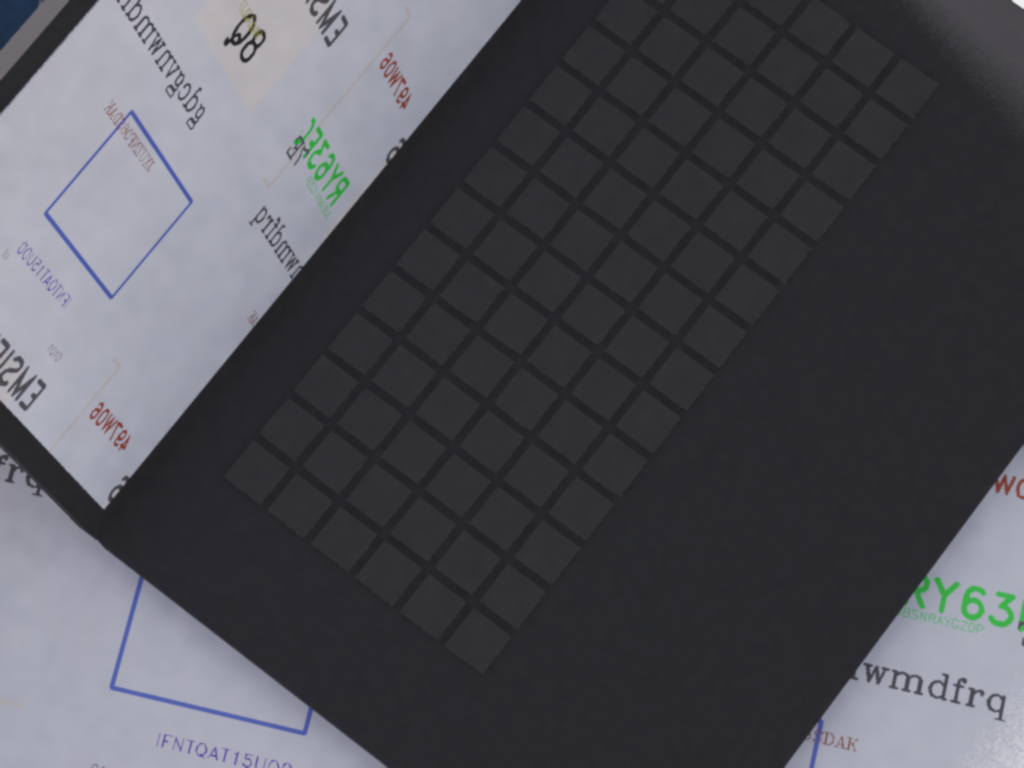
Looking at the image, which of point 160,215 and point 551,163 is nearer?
point 160,215

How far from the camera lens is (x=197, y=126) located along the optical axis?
33.65 inches

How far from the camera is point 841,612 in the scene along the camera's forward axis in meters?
0.935

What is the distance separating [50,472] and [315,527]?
97 millimetres

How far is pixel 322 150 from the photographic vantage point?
925 millimetres

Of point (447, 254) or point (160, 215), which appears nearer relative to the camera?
point (160, 215)

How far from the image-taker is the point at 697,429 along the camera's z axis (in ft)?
3.121

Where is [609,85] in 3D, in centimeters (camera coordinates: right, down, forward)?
(3.4, -10.5, 98.2)

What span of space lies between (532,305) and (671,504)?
8.4 cm

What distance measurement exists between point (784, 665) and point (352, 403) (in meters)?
0.171

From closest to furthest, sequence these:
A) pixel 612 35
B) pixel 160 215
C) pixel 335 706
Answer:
pixel 160 215 → pixel 335 706 → pixel 612 35

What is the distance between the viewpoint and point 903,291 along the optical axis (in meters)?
0.963

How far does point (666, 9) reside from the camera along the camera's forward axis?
38.97 inches

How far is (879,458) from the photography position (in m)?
0.949

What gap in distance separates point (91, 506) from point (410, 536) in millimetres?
107

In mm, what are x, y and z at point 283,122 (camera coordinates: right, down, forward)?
(-73, -84, 895)

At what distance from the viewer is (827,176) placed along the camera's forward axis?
97.3cm
